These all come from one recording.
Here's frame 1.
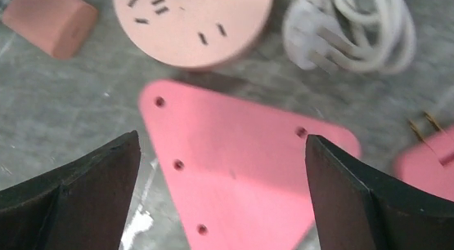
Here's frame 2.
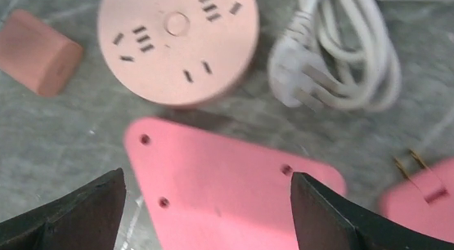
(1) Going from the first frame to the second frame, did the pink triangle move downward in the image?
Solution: yes
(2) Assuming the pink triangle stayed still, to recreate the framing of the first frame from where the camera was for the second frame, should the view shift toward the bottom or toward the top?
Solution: toward the bottom
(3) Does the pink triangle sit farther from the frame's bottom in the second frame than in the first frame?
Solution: no
